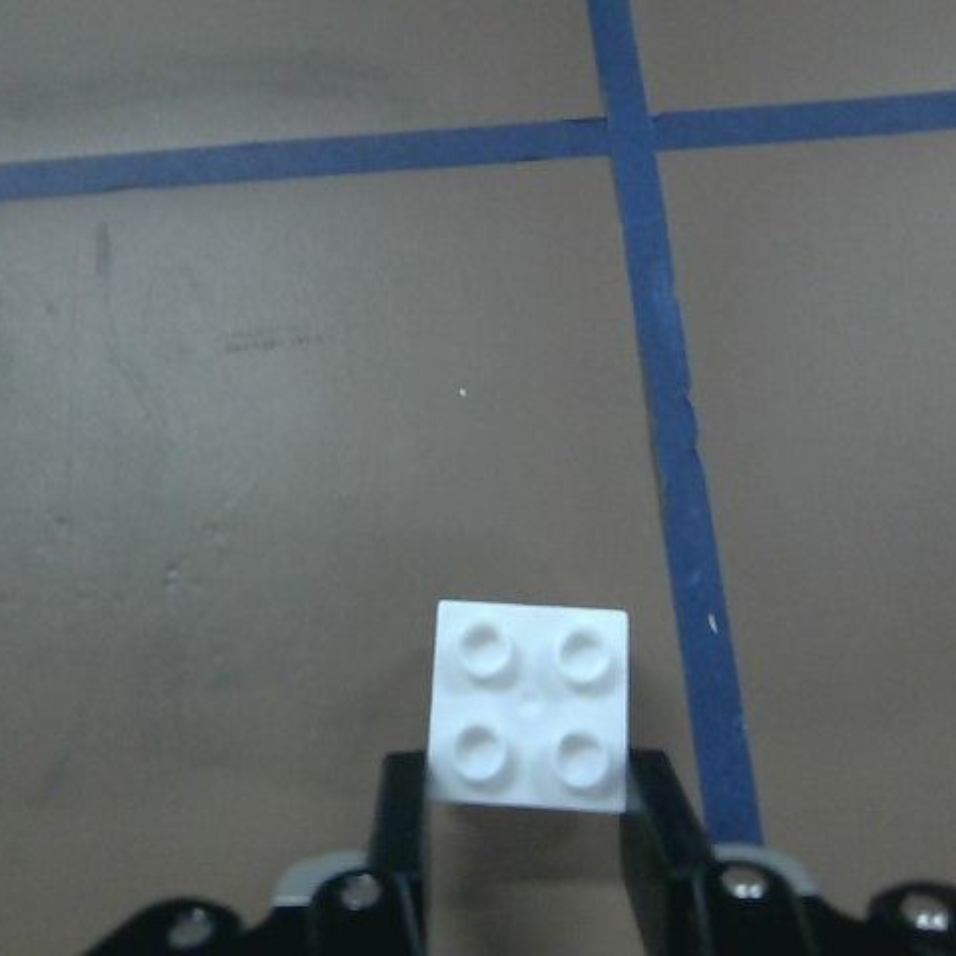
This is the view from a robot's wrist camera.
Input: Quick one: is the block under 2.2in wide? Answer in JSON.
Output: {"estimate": true}
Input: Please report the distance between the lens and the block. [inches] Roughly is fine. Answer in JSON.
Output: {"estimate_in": 6}
